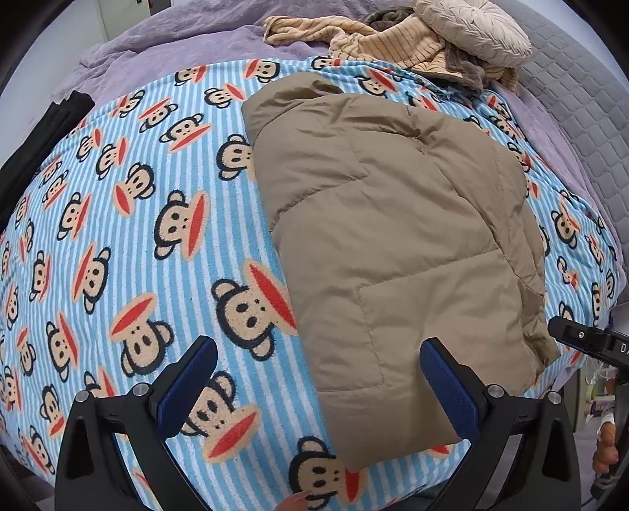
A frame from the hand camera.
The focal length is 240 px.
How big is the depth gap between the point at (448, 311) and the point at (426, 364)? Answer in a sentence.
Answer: My estimate is 3.3 cm.
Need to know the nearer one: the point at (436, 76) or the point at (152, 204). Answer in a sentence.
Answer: The point at (152, 204) is the nearer one.
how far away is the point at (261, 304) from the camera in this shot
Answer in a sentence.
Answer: It's 21.6 cm away.
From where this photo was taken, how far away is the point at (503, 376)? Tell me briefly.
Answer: Looks like 12.2 cm.
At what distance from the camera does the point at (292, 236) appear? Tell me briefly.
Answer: Depth: 16.9 cm.
